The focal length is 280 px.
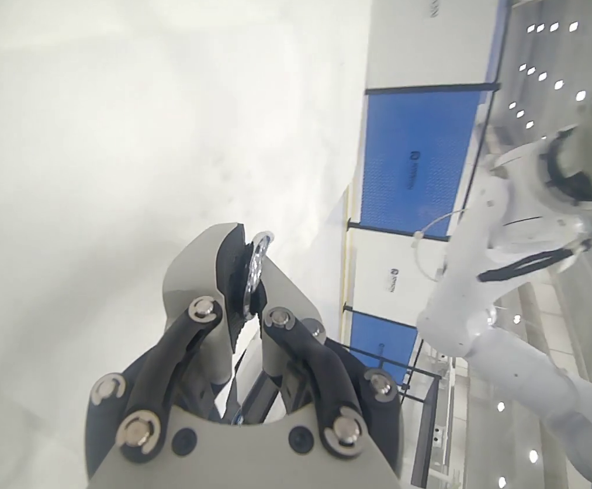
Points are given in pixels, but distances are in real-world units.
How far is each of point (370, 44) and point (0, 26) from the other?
3009mm

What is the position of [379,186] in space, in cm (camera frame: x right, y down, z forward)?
(91.9, -63.8, 326.7)

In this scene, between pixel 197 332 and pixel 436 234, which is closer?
pixel 197 332

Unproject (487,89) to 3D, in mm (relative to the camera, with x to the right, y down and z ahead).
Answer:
(1507, -1219, 2345)

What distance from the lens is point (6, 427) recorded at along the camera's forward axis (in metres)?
0.088

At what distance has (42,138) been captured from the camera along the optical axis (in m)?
0.085

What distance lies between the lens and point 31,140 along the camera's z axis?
0.082 metres

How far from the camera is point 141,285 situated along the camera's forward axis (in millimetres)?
141

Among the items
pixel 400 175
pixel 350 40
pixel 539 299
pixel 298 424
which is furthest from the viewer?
pixel 539 299

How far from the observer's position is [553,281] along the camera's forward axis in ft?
17.412

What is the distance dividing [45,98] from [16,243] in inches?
2.07

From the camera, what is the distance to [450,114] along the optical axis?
2.563m

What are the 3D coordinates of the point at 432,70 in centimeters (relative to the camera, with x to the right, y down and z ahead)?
(111.6, -142.7, 241.6)

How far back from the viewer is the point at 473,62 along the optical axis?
7.474 ft

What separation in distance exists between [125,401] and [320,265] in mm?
3001

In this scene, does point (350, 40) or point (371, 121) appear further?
point (371, 121)

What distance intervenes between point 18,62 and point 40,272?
0.074m

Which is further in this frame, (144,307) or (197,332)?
(144,307)

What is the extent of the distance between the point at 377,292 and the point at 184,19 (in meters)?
4.286

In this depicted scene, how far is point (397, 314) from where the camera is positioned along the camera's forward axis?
4232 mm

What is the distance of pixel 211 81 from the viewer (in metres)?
0.160

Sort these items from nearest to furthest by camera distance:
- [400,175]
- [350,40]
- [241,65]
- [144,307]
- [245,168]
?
1. [144,307]
2. [241,65]
3. [245,168]
4. [350,40]
5. [400,175]

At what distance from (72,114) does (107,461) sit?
0.115m
